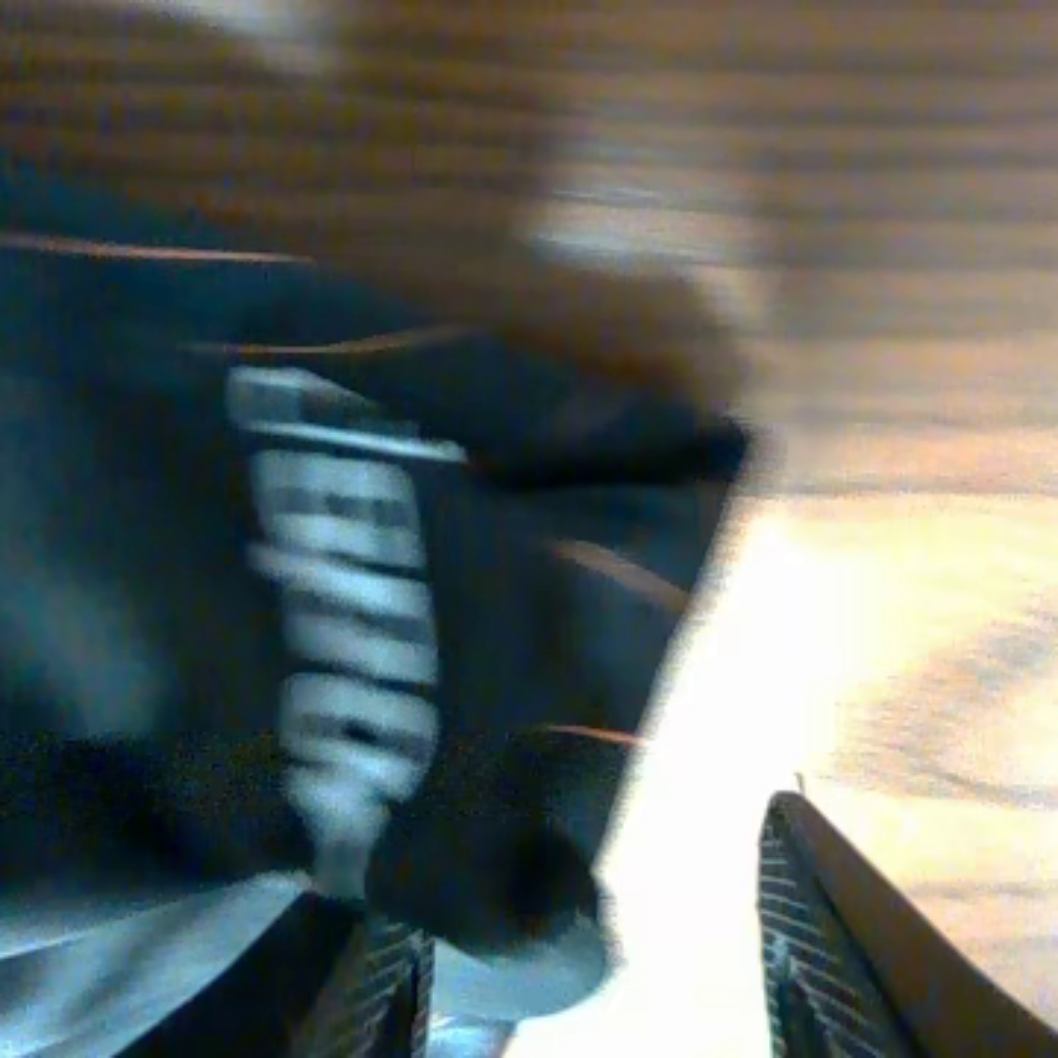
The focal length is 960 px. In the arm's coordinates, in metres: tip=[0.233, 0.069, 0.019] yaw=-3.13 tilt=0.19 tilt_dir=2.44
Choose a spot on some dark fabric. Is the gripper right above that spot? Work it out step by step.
Dark fabric: at (27, 539)
Where the gripper would land: (561, 700)
Offset right in the picture: about -0.057 m
Offset up in the picture: about 0.025 m
Picture right, in the arm's axes = (cos(yaw), sin(yaw)) = (cos(-3.13), sin(-3.13)) = (-1.000, -0.012)
Picture up, in the arm's axes = (-sin(yaw), cos(yaw)) = (0.012, -1.000)
Move = offset right * picture right + offset up * picture up = -0.057 * (-1.000, -0.012) + 0.025 * (0.012, -1.000) = (0.057, -0.024) m
Goal = tip + move = (0.233, 0.069) + (0.057, -0.024) = (0.290, 0.045) m
Distance to move = sqrt(0.057^2 + (-0.024)^2) = 0.062 m
Lined up (within 0.02 m)? 0.062 >= 0.02, so no
